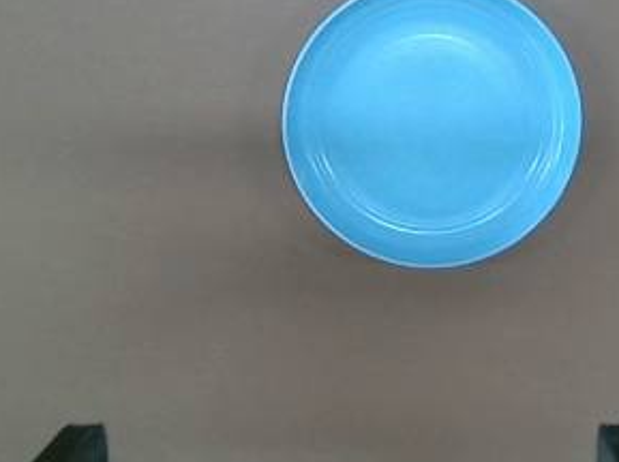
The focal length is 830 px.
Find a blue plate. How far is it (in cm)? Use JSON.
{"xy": [431, 110], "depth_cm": 56.3}
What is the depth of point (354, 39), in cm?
54.8
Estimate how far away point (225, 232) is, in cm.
58.3
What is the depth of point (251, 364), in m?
0.603
